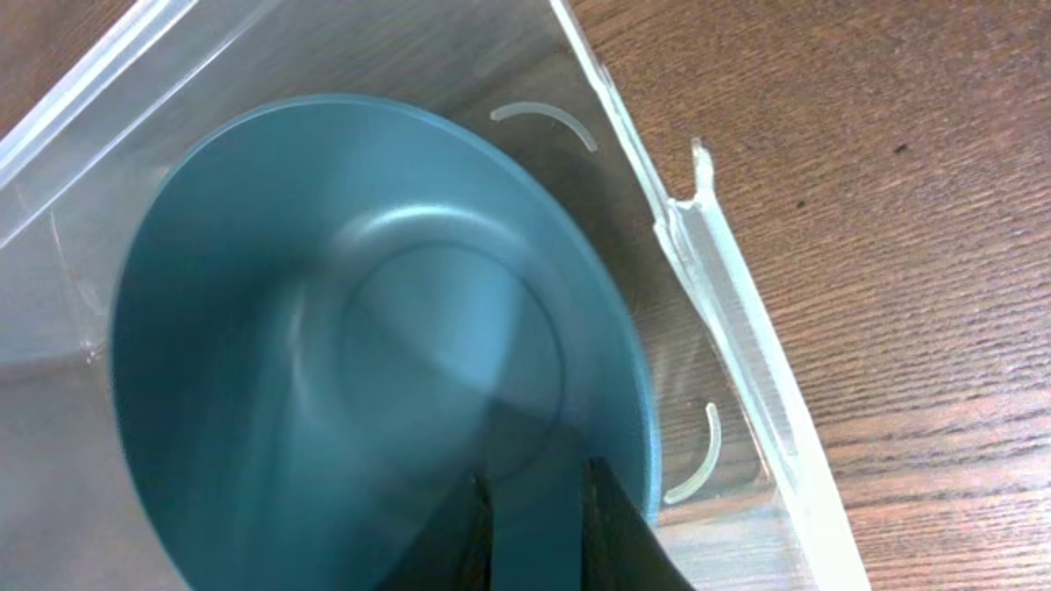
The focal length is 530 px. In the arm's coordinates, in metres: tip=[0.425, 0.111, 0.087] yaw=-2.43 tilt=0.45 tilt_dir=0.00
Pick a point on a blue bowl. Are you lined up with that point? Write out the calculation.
Blue bowl: at (378, 339)
Going straight down, the gripper lands at: (617, 358)
Offset right in the picture ~ -0.085 m
Offset up in the picture ~ 0.004 m
Picture right, in the arm's axes = (cos(yaw), sin(yaw)) = (cos(-2.43), sin(-2.43)) = (-0.757, -0.653)
Picture up, in the arm's axes = (-sin(yaw), cos(yaw)) = (0.653, -0.757)
Move = offset right * picture right + offset up * picture up = -0.085 * (-0.757, -0.653) + 0.004 * (0.653, -0.757) = (0.067, 0.052) m
New position = tip + move = (0.425, 0.111) + (0.067, 0.052) = (0.492, 0.163) m
Distance to move = sqrt(0.067**2 + 0.052**2) = 0.085 m
Lined up (within 0.02 m)? 0.085 >= 0.02, so no
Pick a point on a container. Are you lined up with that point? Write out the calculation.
Container: at (483, 59)
Going straight down, the gripper lands at: (617, 358)
Offset right in the picture ~ -0.049 m
Offset up in the picture ~ 0.103 m
Picture right, in the arm's axes = (cos(yaw), sin(yaw)) = (cos(-2.43), sin(-2.43)) = (-0.757, -0.653)
Picture up, in the arm's axes = (-sin(yaw), cos(yaw)) = (0.653, -0.757)
Move = offset right * picture right + offset up * picture up = -0.049 * (-0.757, -0.653) + 0.103 * (0.653, -0.757) = (0.104, -0.046) m
New position = tip + move = (0.425, 0.111) + (0.104, -0.046) = (0.529, 0.065) m
Distance to move = sqrt(0.104**2 + (-0.046)**2) = 0.114 m
Lined up (within 0.02 m)? 0.114 >= 0.02, so no
